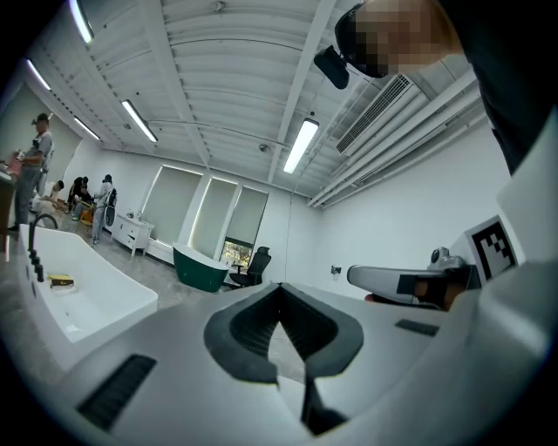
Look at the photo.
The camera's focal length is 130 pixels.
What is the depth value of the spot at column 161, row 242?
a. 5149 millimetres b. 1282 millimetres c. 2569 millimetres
c

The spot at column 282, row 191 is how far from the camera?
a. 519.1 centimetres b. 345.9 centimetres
b

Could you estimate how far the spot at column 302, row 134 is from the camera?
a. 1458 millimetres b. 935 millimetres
a

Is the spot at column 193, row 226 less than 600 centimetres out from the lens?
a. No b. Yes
b

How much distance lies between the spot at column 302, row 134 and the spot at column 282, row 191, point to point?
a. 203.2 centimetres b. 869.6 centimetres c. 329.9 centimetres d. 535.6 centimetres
a

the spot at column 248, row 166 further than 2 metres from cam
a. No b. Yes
b

